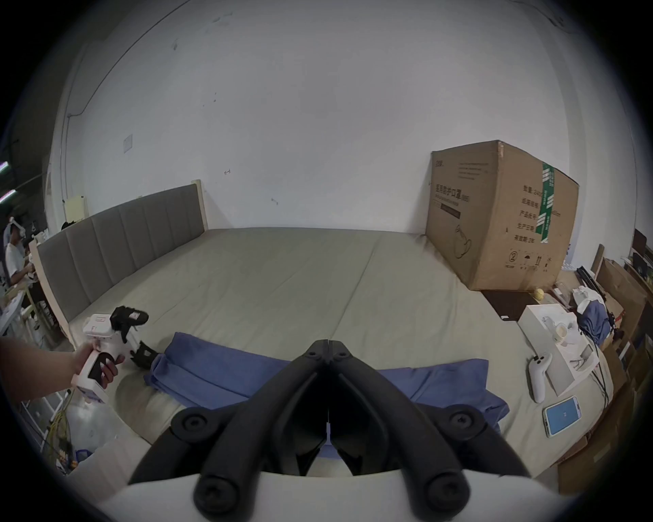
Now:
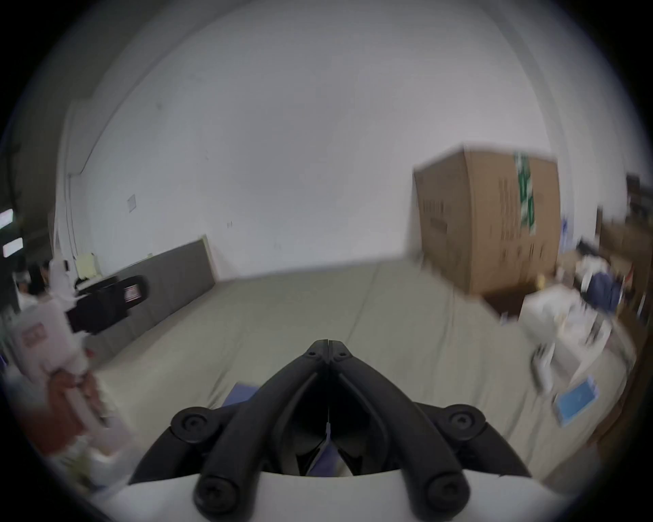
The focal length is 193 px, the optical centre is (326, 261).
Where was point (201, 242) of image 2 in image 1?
[194, 186]
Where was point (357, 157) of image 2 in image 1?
[378, 124]
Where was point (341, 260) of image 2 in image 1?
[341, 226]
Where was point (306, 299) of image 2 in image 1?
[300, 260]
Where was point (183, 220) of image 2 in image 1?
[179, 162]
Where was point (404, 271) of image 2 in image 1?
[405, 250]
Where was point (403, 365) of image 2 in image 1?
[403, 348]
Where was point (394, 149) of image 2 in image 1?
[418, 125]
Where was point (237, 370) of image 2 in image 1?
[218, 330]
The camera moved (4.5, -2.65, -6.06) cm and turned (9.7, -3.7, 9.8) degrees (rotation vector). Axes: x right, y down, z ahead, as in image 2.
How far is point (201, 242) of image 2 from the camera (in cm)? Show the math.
In image 1: (194, 186)
Lens distortion: too large to triangulate
Estimated depth ≈ 127.0 cm
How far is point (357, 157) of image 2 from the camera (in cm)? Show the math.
In image 1: (378, 124)
Lens distortion: too large to triangulate
Estimated depth ≈ 103.0 cm
